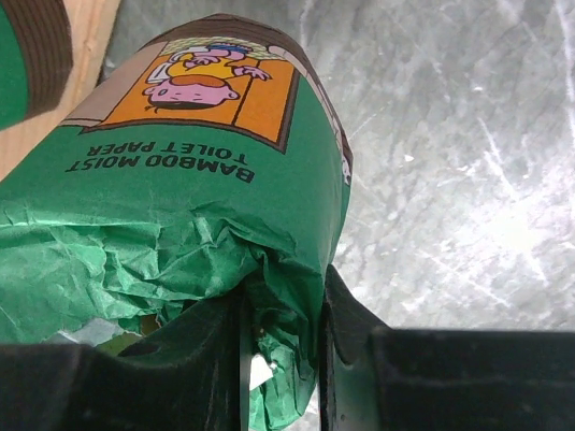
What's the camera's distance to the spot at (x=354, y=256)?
Estimated at 0.349 meters.

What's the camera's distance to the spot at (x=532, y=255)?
Estimated at 0.283 meters.

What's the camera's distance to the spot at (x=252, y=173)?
Estimated at 0.110 meters.

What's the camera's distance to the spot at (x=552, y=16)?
Estimated at 0.211 meters.

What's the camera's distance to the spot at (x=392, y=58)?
Estimated at 0.256 meters.

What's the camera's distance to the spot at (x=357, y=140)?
Estimated at 0.293 meters.

